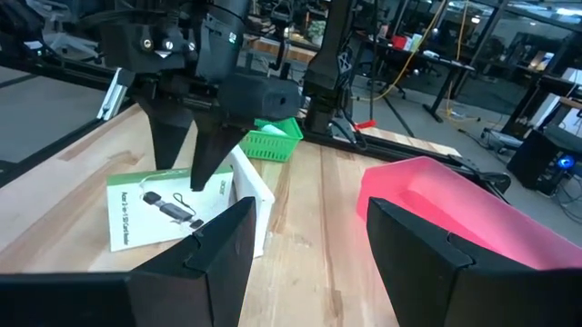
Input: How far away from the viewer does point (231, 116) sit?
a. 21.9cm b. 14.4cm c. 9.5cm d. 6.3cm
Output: a
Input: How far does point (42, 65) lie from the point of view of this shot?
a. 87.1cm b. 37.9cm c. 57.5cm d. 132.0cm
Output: c
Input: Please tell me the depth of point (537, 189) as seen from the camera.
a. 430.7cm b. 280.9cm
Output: b
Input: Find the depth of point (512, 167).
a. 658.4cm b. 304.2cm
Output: b
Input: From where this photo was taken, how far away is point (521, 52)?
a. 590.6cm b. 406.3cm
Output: b
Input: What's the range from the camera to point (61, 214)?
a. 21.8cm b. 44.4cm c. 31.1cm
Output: c
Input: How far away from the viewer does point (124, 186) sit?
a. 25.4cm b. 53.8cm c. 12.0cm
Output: a
